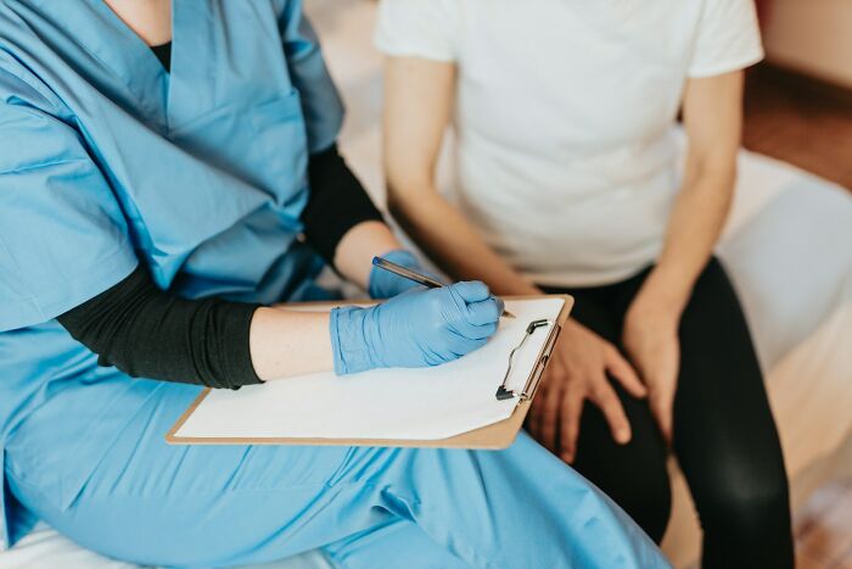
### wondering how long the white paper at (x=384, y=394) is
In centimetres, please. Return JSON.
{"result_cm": 30.0}

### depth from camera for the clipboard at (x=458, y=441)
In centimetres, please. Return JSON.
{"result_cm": 97.2}

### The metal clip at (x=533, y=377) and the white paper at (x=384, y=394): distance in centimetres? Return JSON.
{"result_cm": 12.7}

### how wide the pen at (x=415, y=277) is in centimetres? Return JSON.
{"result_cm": 0.8}

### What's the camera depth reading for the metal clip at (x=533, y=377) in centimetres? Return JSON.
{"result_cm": 101.1}

